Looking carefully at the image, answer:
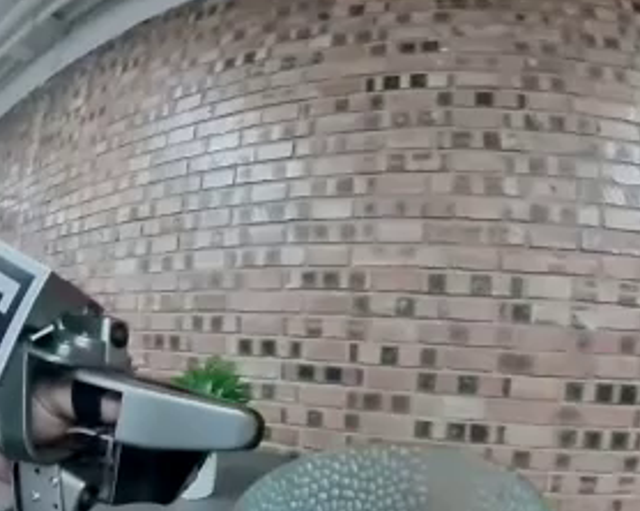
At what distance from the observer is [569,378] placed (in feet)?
2.062

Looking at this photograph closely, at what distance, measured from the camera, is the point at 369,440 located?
2.533 ft

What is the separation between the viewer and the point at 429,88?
894 millimetres

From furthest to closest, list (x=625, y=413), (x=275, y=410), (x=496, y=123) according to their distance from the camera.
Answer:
(x=275, y=410), (x=496, y=123), (x=625, y=413)

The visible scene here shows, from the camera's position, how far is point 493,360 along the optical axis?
70.4 cm

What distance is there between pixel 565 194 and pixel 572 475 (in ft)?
2.268

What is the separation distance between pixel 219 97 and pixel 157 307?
68.1cm

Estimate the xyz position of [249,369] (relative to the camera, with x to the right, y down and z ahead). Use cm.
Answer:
(-20.1, 30.3, 93.0)

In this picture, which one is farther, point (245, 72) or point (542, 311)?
point (245, 72)

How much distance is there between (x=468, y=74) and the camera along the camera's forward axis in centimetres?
86.5

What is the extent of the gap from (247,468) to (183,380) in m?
0.297

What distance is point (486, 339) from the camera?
720 millimetres

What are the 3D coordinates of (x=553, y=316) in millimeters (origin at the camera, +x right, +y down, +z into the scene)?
(529, 114, 674)

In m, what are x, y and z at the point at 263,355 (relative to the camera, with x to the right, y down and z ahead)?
(-0.158, 0.262, 0.920)

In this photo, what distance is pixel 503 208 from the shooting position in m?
0.767

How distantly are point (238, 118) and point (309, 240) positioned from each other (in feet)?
1.543

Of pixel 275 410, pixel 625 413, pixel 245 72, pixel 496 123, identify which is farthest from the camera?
pixel 245 72

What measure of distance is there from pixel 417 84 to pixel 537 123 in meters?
0.322

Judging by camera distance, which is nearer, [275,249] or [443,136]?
[443,136]

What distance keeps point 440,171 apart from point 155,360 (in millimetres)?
999

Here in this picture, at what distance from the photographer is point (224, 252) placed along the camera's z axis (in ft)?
3.350

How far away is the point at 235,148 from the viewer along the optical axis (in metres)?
1.074
